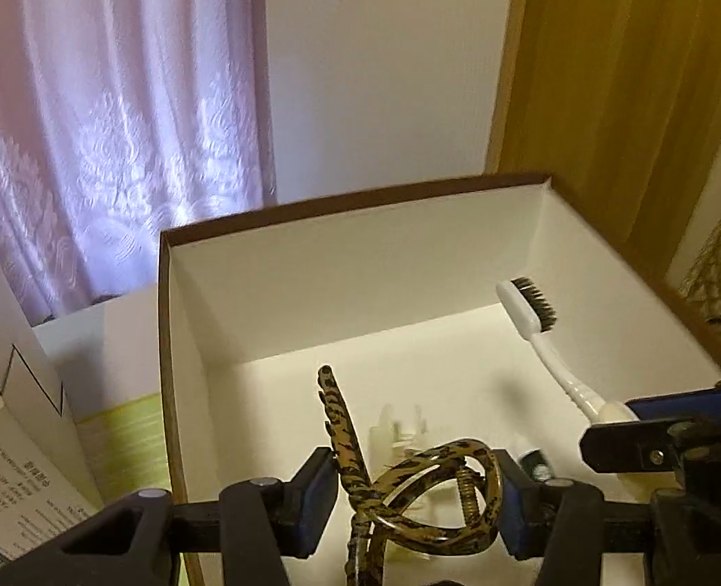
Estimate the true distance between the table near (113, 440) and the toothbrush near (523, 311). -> distance from the table near (113, 440) to the toothbrush near (523, 311) is roughly 262 millimetres
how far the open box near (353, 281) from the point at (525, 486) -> Measured point to point, the open box near (353, 281) and the point at (525, 486) are 231 millimetres apart.
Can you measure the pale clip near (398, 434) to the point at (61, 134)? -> The distance of the pale clip near (398, 434) from the point at (61, 134) is about 1132 millimetres.
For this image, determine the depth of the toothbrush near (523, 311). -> Looking through the camera, the toothbrush near (523, 311) is about 211 millimetres away.
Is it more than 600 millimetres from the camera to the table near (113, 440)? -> No
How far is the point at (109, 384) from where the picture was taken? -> The distance between the lens and the point at (109, 384) is 332 millimetres.
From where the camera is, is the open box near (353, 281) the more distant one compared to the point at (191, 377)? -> Yes
